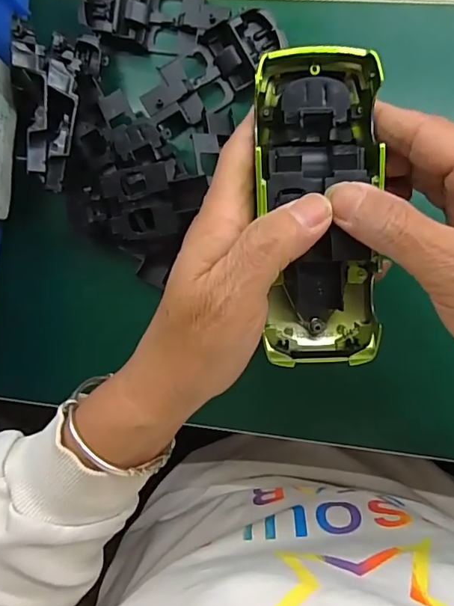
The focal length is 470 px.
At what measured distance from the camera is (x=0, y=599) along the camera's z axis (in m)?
0.257

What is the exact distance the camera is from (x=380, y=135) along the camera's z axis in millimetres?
200

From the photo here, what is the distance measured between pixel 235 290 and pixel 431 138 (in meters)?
0.100

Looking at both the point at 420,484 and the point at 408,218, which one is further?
the point at 420,484

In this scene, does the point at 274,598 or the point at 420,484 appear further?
the point at 420,484

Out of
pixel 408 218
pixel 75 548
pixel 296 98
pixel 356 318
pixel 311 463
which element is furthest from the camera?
pixel 311 463

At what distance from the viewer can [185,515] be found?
35.9cm

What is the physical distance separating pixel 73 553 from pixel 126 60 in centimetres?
32.1

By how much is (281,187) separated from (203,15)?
18.9 cm

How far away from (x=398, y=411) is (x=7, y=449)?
24.5 centimetres

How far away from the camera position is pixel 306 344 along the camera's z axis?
0.219 m

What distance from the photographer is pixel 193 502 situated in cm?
36.9

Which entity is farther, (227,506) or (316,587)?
(227,506)

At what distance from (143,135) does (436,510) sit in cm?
33.2

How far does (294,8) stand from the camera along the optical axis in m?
0.315

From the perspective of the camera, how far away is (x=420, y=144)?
0.613 feet

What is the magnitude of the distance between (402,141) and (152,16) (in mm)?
224

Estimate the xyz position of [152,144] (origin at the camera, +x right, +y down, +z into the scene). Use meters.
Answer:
(-0.047, -0.102, 0.295)

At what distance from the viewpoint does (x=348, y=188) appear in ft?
0.610

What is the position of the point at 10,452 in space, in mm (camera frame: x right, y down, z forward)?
(-116, 79, 258)

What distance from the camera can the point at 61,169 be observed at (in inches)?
11.89

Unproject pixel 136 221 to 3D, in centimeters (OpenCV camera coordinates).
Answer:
(-5.8, -5.3, 30.0)

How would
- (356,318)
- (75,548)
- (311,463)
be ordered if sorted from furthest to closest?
1. (311,463)
2. (75,548)
3. (356,318)
